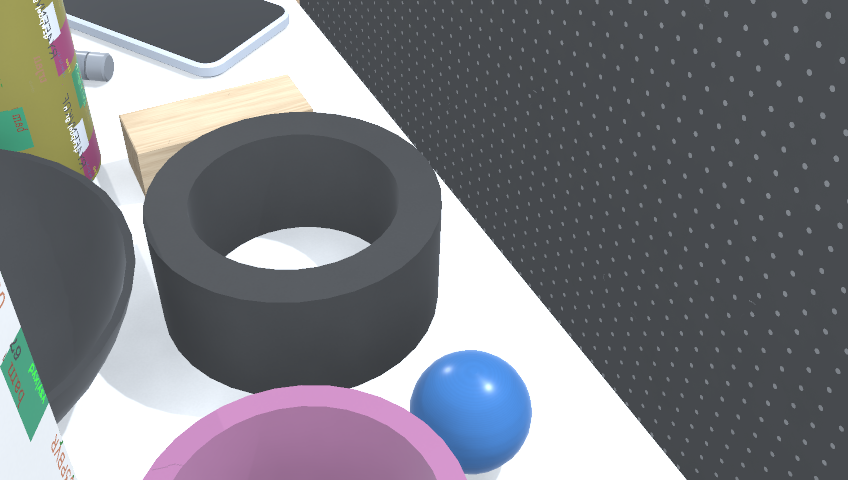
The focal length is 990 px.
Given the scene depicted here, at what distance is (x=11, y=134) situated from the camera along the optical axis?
38.3 cm

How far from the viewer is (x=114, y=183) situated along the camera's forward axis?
435mm

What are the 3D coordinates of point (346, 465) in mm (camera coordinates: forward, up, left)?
(304, -69, 24)

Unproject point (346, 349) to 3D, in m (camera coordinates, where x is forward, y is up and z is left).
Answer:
(0.338, -0.038, 0.027)

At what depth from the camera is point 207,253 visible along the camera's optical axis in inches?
13.10

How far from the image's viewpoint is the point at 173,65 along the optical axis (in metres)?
0.503

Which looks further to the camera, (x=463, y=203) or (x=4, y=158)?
(x=463, y=203)

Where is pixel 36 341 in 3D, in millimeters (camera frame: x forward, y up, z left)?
(359, -37, 141)

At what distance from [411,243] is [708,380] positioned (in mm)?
539

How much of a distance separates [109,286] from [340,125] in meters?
0.108

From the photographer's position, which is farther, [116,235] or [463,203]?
[463,203]

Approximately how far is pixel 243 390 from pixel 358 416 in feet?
0.259

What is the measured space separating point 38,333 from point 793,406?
552 mm

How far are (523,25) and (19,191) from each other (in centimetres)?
62.1

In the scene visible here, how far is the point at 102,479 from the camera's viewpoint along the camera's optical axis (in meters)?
0.322

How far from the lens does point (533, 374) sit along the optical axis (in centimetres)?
35.9

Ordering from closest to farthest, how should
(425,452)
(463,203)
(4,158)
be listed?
(425,452) → (4,158) → (463,203)

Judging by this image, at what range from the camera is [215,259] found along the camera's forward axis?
331 millimetres

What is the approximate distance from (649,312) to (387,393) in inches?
21.67

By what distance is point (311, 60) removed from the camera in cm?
51.3

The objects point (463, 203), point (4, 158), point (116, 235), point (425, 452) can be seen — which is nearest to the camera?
point (425, 452)

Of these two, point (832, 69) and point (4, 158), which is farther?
point (832, 69)

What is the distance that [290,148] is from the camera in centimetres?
38.8
